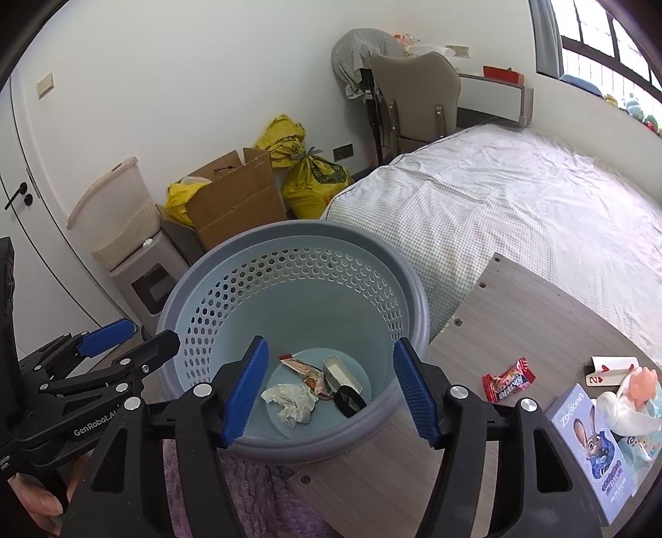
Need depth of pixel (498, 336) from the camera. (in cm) Close to 18.8 cm.
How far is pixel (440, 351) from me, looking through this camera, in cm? Roughly 19.3 cm.
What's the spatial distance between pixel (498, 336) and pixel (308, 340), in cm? Straight line: 32.4 cm.
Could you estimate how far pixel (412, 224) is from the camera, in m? Depth: 0.458 m.
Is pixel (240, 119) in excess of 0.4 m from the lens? Yes
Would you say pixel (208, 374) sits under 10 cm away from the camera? No
